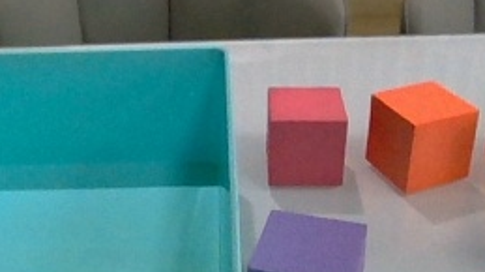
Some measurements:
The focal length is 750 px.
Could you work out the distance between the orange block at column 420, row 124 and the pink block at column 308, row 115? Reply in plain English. approx 8.2 centimeters
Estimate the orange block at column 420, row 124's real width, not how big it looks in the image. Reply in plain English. Something like 7.7 centimeters.
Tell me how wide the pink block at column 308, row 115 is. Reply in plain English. Looks like 5.7 centimeters.
